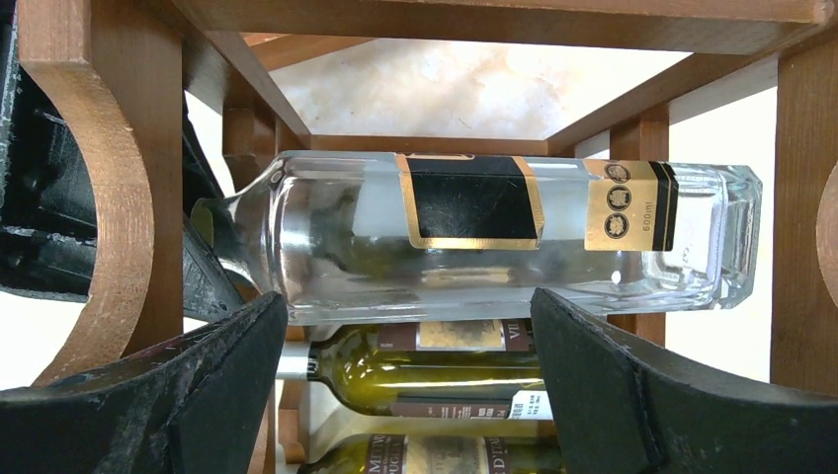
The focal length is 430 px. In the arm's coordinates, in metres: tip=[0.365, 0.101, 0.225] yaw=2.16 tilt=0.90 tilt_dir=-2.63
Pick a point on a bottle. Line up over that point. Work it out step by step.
Bottle: at (391, 237)
Spot straight below the gripper: (405, 295)
Offset right in the picture: about -0.005 m
Offset up in the picture: about 0.021 m
Picture right, in the arm's axes = (cos(yaw), sin(yaw)) = (cos(2.16), sin(2.16)) = (-0.556, 0.831)
Picture up, in the arm's axes = (-sin(yaw), cos(yaw)) = (-0.831, -0.556)
Move = offset right * picture right + offset up * picture up = -0.005 * (-0.556, 0.831) + 0.021 * (-0.831, -0.556) = (-0.015, -0.016) m
Target = tip + move = (0.365, 0.101) + (-0.015, -0.016) = (0.350, 0.085) m
Distance to move = sqrt((-0.015)^2 + (-0.016)^2) = 0.022 m
Lined up before moving (within 0.02 m)? 0.022 >= 0.02, so no
